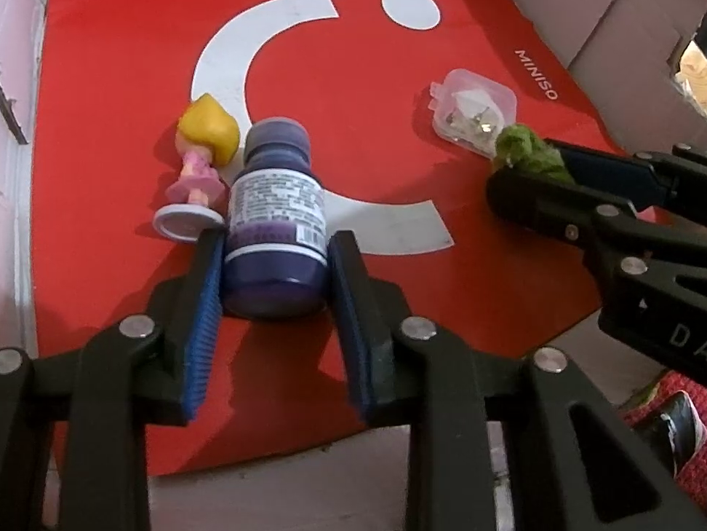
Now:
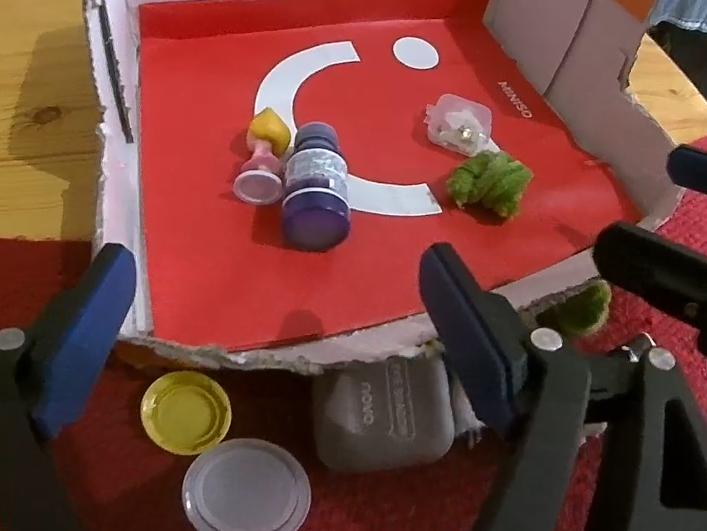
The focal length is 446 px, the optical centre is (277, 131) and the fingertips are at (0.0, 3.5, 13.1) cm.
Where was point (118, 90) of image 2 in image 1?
out of view
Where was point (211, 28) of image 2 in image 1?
out of view
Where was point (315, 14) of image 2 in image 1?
out of view
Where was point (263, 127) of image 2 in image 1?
[200, 127]
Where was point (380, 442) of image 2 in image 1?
out of view
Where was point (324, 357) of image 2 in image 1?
out of view
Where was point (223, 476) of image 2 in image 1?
out of view
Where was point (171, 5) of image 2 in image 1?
out of view
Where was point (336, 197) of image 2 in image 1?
[305, 255]
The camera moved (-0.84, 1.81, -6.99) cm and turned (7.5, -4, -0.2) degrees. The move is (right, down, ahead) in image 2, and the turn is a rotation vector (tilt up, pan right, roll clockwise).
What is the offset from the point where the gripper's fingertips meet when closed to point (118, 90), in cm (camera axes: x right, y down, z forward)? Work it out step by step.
In image 1: out of view, so can't triangulate
Depth ≈ 20.0 cm
Right of the camera ≈ -7.5 cm
Down from the camera ≈ -1.9 cm
Offset = (right, down, depth) − fingertips = (-7.5, -1.9, 20.0) − (0.0, 3.5, 13.1) = (-7.5, -5.4, 6.9) cm
Between the fingers? no
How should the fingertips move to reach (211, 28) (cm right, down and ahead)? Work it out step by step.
In image 1: out of view, so can't triangulate
Depth ≈ 28.0 cm
Right of the camera ≈ -4.3 cm
Down from the camera ≈ -6.6 cm
Offset = (right, down, depth) − fingertips = (-4.3, -6.6, 28.0) − (0.0, 3.5, 13.1) = (-4.3, -10.1, 14.9) cm
Between the fingers? no
